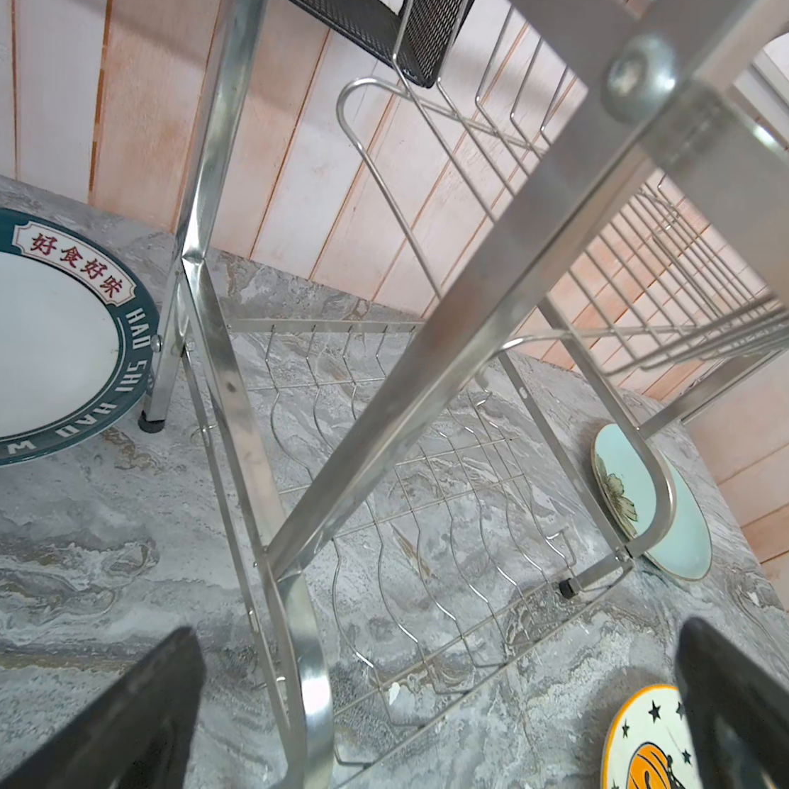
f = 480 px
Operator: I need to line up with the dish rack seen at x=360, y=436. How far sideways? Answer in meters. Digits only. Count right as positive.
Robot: -0.021
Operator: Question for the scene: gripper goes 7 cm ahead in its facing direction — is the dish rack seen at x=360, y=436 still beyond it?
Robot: no
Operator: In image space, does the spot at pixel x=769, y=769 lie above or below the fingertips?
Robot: below
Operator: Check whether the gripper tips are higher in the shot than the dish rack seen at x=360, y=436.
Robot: no
